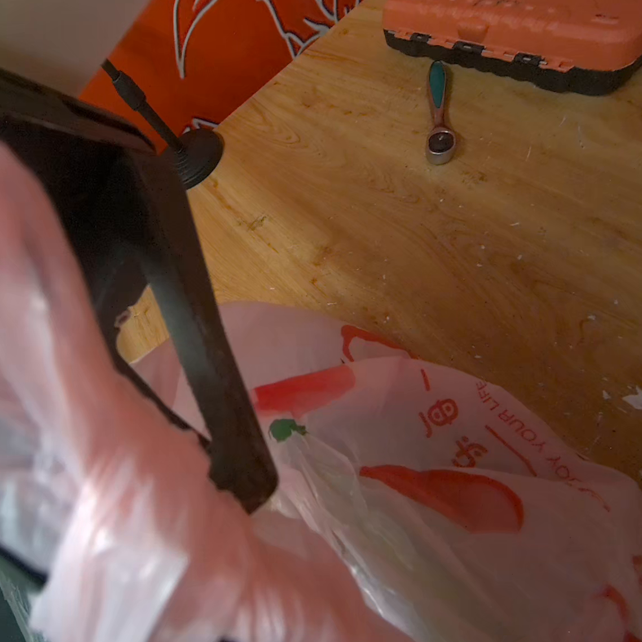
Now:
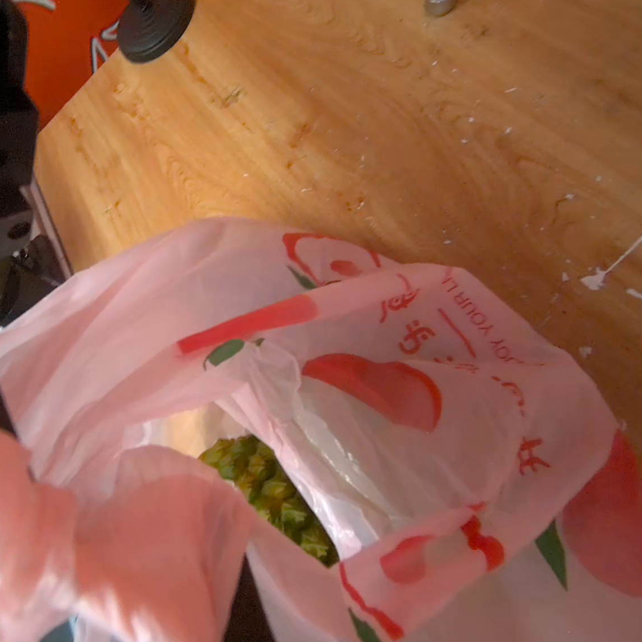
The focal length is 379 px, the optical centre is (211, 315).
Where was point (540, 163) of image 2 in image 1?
[556, 287]
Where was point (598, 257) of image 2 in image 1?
[635, 376]
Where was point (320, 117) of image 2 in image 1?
[340, 241]
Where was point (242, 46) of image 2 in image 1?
[265, 182]
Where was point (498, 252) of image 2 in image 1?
[532, 368]
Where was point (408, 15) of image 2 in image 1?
[412, 163]
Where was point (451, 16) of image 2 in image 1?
[450, 164]
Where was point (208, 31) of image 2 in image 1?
[235, 169]
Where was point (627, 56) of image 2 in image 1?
[615, 200]
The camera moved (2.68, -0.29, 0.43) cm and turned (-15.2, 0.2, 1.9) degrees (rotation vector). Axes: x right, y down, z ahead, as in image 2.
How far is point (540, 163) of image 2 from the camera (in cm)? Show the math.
Same point in image 1: (556, 287)
Lens distortion: small, but non-square pixels can throw off triangulation
Depth by eye ≈ 27.4 cm
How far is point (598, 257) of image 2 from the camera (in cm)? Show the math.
Same point in image 1: (635, 376)
Lens distortion: small
With the camera's turn undone = (635, 376) rotated by (15.2, -0.2, -1.9) degrees = (631, 261)
Shift in x = 631 - 598 = 33 px
Pixels from centre = 631 - 211 = 420 px
Depth = (focal length * move right - pixels from centre * move ahead) / shift = (379 * 2.68 - 420 * 0.43) / 33 = (1015.72 - 180.6) / 33 = 835.12 / 33 = 25.3 cm
